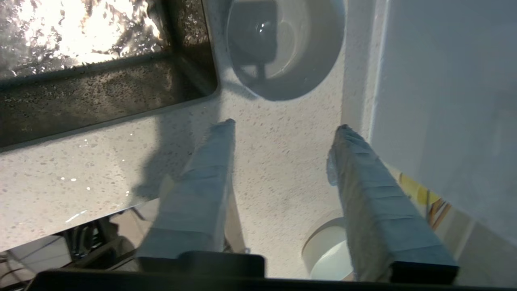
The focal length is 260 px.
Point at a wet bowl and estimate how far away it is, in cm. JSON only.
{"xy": [284, 32], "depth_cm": 29.1}
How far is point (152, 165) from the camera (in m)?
0.292
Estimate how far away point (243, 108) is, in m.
0.314
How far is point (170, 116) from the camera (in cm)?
28.1
